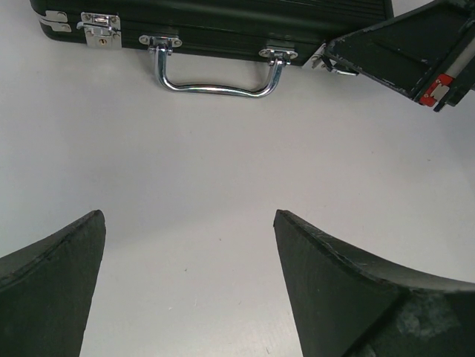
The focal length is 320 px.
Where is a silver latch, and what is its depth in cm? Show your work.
Location: (99, 31)
Edges: (84, 30), (119, 30)
Apparent span = 119 - 84 = 35 px
Physical span ≈ 2.8 cm
Depth = focal length * physical span / apparent span = 320 * 2.8 / 35 = 25.6 cm
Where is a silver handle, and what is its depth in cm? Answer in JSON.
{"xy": [215, 89], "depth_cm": 29.1}
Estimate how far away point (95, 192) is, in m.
0.26
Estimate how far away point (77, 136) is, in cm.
26.5
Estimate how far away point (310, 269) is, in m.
0.10
